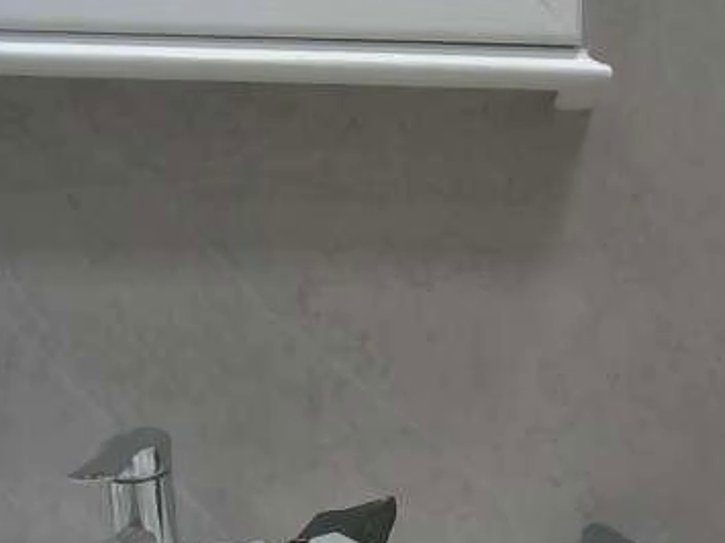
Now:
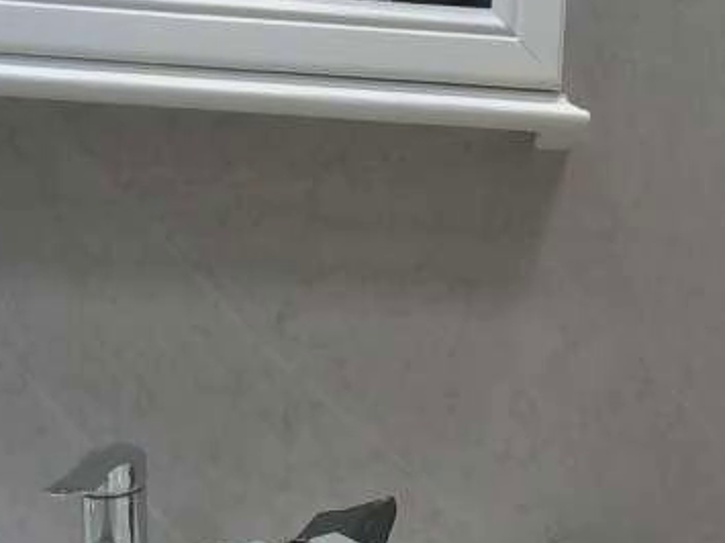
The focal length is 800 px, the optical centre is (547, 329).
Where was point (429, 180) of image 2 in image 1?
[448, 146]
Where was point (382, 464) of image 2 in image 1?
[410, 440]
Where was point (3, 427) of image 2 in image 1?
[29, 413]
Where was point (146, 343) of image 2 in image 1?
[166, 324]
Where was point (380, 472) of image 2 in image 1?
[409, 449]
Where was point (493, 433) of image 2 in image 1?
[522, 406]
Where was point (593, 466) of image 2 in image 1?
[625, 437]
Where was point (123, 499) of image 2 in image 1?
[149, 482]
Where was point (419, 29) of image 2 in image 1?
out of view
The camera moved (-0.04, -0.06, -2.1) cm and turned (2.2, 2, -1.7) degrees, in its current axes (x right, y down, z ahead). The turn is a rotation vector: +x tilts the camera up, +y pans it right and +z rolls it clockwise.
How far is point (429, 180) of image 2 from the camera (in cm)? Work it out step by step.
Match in image 1: (448, 146)
Lens distortion: small
Corrected for the turn = (448, 146) rotated by (-2.2, -2, 1.7) degrees = (425, 174)
Parallax in y = 174 - 180 = -6 px, too small to triangulate
Estimated depth ~ 63.8 cm
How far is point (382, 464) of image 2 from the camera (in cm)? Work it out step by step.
Match in image 1: (410, 440)
Lens distortion: small
Corrected for the turn = (410, 440) rotated by (-2.2, -2, 1.7) degrees = (376, 468)
Parallax in x = 376 - 382 = -6 px, too small to triangulate
Estimated depth ~ 66.0 cm
